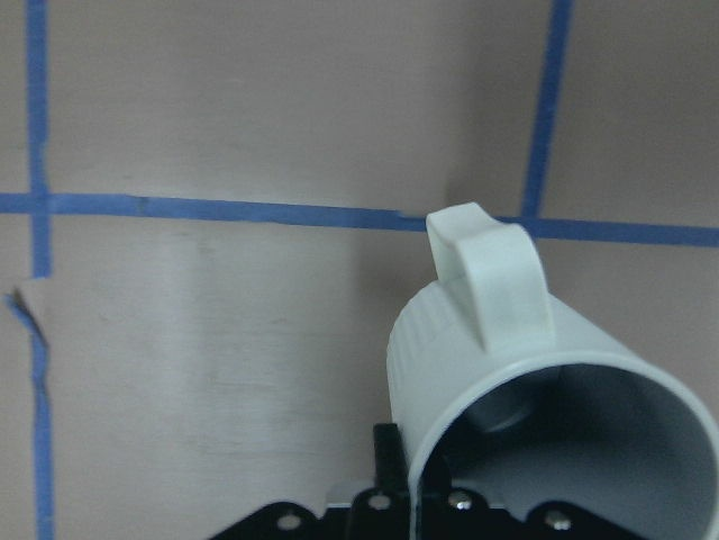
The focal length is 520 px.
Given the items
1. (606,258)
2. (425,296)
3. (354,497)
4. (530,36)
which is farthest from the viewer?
(606,258)

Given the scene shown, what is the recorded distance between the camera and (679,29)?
24.4cm

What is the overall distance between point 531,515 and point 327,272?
0.558 feet

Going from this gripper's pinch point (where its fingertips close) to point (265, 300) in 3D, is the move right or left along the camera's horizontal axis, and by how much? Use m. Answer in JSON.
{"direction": "left", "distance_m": 0.061}

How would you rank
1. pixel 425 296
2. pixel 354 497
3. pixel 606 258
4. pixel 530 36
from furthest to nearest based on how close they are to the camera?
pixel 606 258, pixel 530 36, pixel 425 296, pixel 354 497

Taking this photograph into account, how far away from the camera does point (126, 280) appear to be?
0.259 m

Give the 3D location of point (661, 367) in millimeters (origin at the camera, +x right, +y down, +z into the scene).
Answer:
(158, 50, 276)

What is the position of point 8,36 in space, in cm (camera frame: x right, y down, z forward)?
(-16.2, -10.8, 23.7)

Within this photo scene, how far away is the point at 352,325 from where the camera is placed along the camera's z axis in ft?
0.876

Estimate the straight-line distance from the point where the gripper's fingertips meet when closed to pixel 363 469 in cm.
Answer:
13.2

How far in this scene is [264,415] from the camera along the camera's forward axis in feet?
0.901

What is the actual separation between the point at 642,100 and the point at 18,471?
371mm

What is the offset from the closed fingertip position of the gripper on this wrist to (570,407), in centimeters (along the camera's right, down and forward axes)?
(6.6, -0.6, 3.8)

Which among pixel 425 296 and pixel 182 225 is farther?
pixel 182 225

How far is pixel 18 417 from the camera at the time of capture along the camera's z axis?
0.890 ft

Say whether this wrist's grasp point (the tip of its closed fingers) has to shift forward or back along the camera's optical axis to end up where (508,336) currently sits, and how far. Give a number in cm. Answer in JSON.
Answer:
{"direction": "back", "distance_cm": 2.5}

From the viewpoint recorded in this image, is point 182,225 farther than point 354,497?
Yes

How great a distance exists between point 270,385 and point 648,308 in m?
0.200

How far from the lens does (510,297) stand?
0.439ft

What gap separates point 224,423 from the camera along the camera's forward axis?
275 millimetres

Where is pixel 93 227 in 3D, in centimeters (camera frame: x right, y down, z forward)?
(-13.1, -2.2, 25.4)

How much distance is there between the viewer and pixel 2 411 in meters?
0.270

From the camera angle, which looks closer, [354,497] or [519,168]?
[354,497]

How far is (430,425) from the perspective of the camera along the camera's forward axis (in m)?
0.132

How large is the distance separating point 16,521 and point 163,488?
8.4 cm

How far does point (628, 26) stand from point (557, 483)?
0.678 feet

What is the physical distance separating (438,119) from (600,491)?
0.170 m
